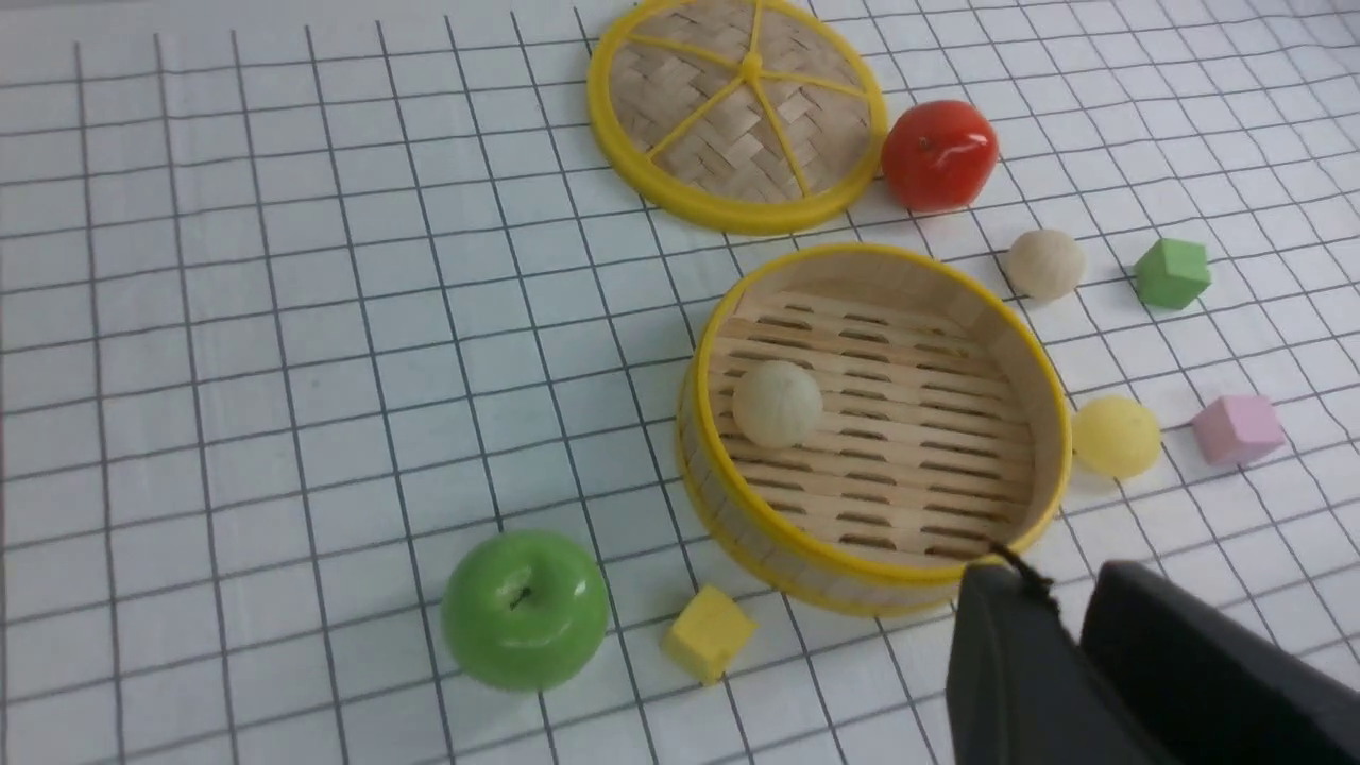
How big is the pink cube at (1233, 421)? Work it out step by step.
Actual size ≈ 4.5 cm
Opposite edges: (1223, 396), (1250, 460)
Size in pixels = √((1250 − 1223)² + (460 − 396)²) = 69 px
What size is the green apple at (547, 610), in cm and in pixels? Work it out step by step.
Actual size ≈ 7.9 cm
Opposite edges: (441, 610), (608, 610)
Size in pixels = 608 − 441 = 167 px
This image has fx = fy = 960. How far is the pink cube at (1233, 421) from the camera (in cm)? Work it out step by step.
Distance from the camera = focal length × actual size / size in pixels = 960 × 4.5 / 69 = 62.6 cm
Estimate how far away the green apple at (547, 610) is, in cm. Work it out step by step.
Distance from the camera = focal length × actual size / size in pixels = 960 × 7.9 / 167 = 45.4 cm
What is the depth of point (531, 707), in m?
0.49
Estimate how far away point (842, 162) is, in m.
0.70
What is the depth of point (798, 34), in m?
0.75
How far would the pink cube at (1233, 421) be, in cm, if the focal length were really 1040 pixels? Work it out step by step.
Distance from the camera = focal length × actual size / size in pixels = 1040 × 4.5 / 69 = 67.8 cm
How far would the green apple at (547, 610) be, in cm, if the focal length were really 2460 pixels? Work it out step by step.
Distance from the camera = focal length × actual size / size in pixels = 2460 × 7.9 / 167 = 116.4 cm
